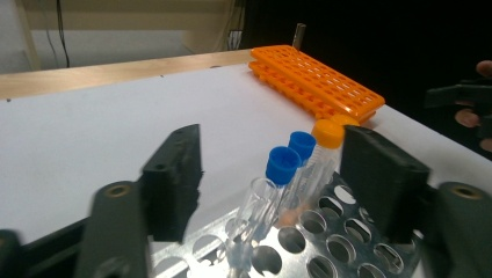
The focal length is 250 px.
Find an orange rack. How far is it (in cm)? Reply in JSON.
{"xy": [328, 95], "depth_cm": 40.7}
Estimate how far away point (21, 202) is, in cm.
21.0
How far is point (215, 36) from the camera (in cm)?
185.7
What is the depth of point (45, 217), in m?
0.205
